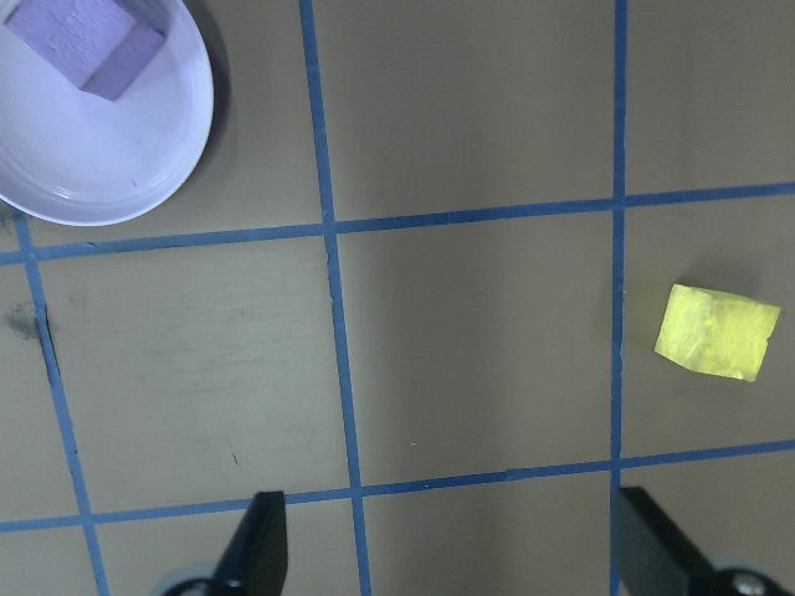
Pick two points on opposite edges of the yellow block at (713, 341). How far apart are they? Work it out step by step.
Real size ≈ 6.4 cm
Edges: (705, 372), (727, 293)
Size in the image = √((727 − 705)² + (372 − 293)²) = 82 px
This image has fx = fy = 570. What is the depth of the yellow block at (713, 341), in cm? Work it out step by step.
Distance = focal length × real size ÷ size in the image = 570 × 6.4 ÷ 82 = 44.5 cm
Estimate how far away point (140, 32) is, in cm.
38.5
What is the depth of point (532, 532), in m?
0.537
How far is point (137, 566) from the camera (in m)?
0.520
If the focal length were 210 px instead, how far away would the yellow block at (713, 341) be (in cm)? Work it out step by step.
Distance = focal length × real size ÷ size in the image = 210 × 6.4 ÷ 82 = 16.4 cm
